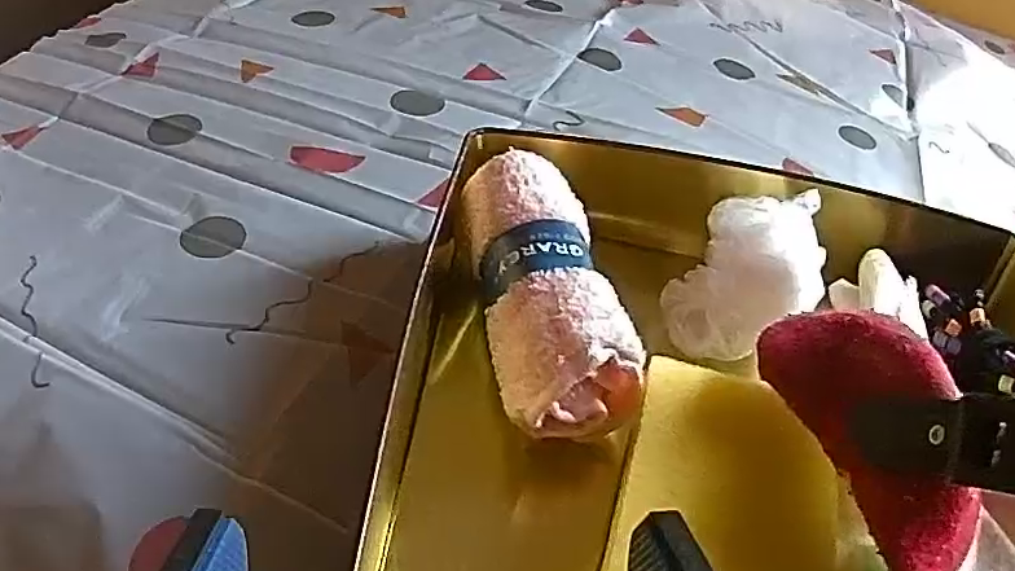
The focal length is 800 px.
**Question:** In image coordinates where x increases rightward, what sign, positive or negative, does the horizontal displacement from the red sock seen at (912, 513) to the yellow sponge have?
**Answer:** Negative.

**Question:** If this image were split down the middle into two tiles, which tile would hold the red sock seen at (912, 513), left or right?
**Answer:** Right.

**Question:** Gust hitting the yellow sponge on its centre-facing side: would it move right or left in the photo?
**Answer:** Right.

